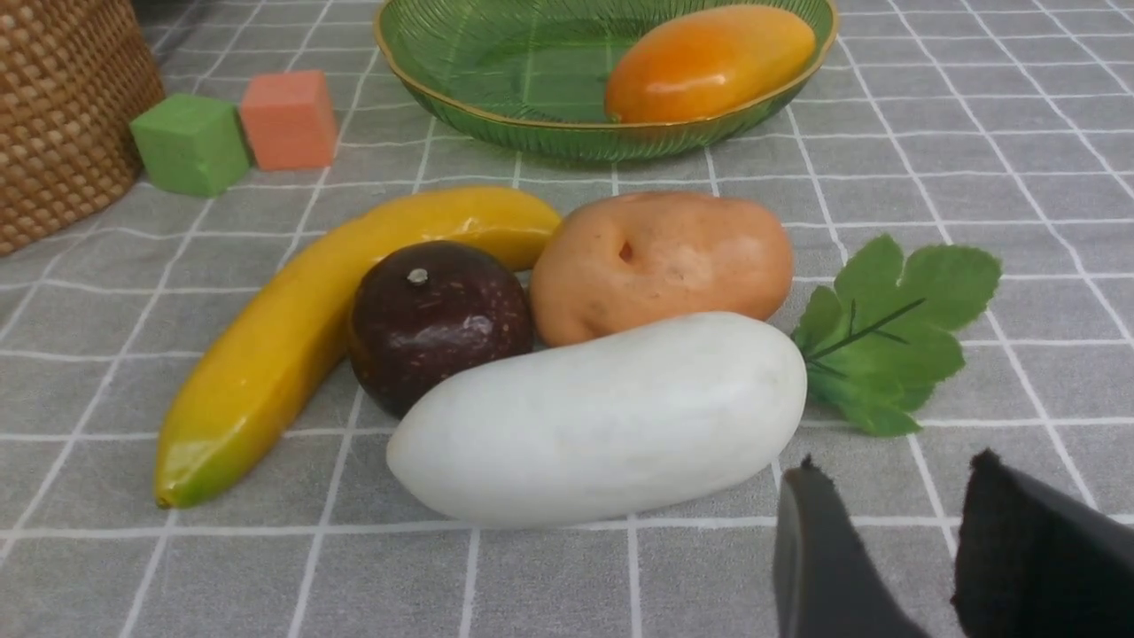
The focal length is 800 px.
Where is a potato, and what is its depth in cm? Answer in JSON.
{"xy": [656, 255], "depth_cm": 26.0}
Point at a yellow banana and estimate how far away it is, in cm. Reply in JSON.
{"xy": [253, 382], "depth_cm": 26.2}
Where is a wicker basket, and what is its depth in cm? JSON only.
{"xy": [81, 78], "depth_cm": 36.5}
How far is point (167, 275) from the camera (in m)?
0.35
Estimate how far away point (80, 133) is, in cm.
36.6
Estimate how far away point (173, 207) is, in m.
0.39
